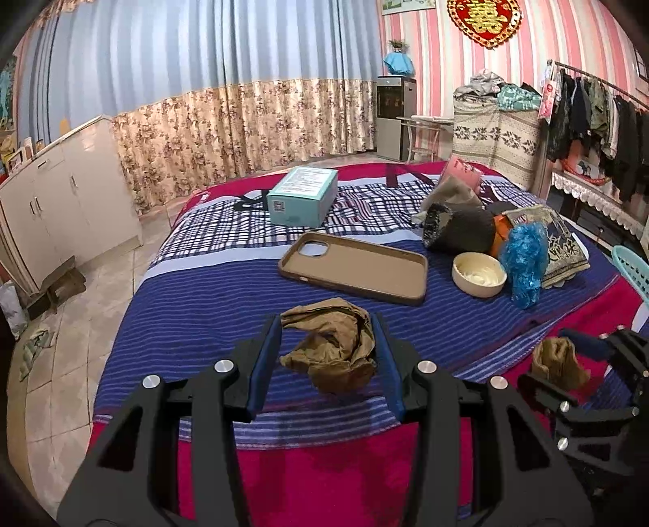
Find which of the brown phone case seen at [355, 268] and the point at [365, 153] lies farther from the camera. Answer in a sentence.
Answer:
The point at [365, 153] is farther.
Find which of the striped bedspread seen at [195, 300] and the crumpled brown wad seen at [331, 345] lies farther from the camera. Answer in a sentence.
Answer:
The striped bedspread is farther.
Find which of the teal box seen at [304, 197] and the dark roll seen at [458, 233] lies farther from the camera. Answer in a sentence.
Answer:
The teal box is farther.
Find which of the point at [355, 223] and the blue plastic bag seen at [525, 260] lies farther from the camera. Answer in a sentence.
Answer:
The point at [355, 223] is farther.
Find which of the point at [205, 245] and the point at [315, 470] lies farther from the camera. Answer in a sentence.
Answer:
The point at [205, 245] is farther.
